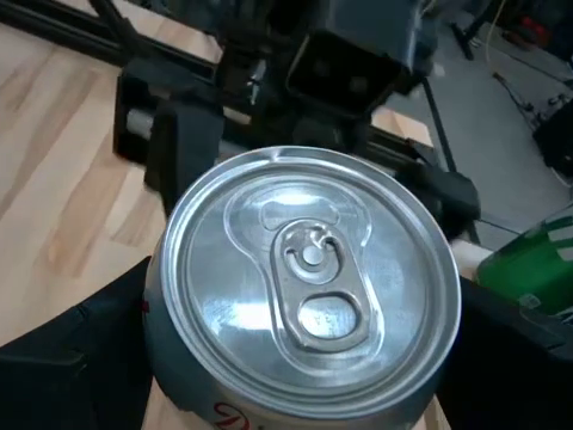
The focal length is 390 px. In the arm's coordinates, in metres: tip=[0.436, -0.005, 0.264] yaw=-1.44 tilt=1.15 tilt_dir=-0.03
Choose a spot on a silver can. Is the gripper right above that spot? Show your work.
Silver can: pixel (302, 293)
Where the gripper would land: (296, 277)
Error right in the image ≈ -0.013 m
Error up in the image ≈ -0.024 m
Image right, in the arm's axes = (cos(yaw), sin(yaw)) = (cos(-1.44), sin(-1.44)) = (0.130, -0.991)
Image up, in the arm's axes = (-sin(yaw), cos(yaw)) = (0.991, 0.130)
Move = error right × image right + error up × image up = -0.013 × (0.130, -0.991) + (-0.024) × (0.991, 0.130) = (-0.025, 0.010) m
Target = tip + move = (0.436, -0.005) + (-0.025, 0.010) = (0.411, 0.005) m
Distance to move = √((-0.025)² + 0.010²) = 0.027 m
Lined up (within 0.02 m)? 0.027 ≥ 0.02, so no
